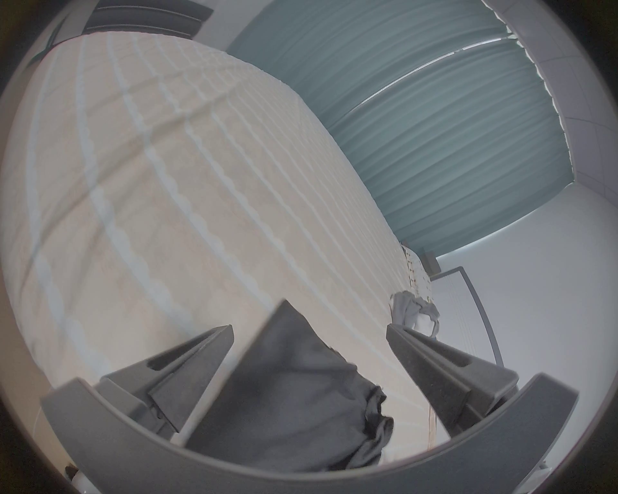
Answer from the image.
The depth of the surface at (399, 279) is 0.784 m.
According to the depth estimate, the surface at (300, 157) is 0.438 m from the camera.
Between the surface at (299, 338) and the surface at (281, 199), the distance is 0.225 m.
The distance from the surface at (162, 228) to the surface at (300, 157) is 0.407 m.
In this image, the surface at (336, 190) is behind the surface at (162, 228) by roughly 0.427 m.
